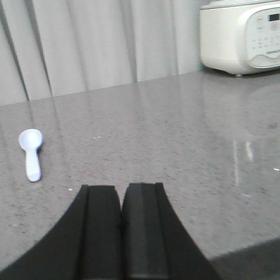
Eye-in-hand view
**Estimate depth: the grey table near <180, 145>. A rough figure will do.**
47 cm.

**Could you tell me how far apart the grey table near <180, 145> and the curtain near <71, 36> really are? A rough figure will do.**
48 cm.

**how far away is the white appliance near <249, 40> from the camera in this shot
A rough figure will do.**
73 cm.

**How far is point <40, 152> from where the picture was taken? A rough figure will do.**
50 cm.

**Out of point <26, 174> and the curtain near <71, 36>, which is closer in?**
Point <26, 174>.

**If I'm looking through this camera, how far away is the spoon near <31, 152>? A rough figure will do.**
45 cm.

